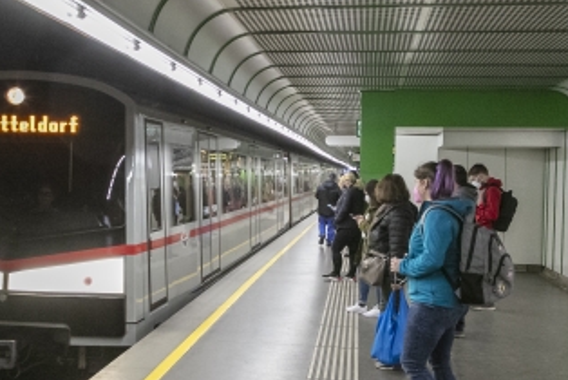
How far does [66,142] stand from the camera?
6.29 meters

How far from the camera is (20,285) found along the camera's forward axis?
243 inches

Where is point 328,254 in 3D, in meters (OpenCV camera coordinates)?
(0.76, 1.15, 14.04)

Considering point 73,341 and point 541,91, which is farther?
point 541,91

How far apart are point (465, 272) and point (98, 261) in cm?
311

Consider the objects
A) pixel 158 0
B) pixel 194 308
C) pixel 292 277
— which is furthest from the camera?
pixel 292 277

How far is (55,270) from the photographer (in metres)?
6.20

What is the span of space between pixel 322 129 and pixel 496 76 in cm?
1458

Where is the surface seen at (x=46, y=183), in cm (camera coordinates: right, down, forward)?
(-198, -5, 629)

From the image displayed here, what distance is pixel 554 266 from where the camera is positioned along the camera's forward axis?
11.8m

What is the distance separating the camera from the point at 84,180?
20.7 ft

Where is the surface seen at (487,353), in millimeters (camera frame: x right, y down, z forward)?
(1730, 1412, 6890)

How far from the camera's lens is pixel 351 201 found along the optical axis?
10185mm

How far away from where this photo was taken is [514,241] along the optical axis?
1267 centimetres

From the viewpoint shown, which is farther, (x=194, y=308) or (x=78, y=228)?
(x=194, y=308)

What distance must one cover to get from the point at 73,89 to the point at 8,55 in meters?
1.98

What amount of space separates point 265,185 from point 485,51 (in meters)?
7.52

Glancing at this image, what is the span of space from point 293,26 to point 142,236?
248 centimetres

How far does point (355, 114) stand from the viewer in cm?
1767

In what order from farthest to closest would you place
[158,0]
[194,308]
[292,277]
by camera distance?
[292,277]
[194,308]
[158,0]

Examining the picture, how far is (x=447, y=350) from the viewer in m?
4.53

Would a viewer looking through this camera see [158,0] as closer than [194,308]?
Yes

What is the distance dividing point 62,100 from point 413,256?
3.32 metres
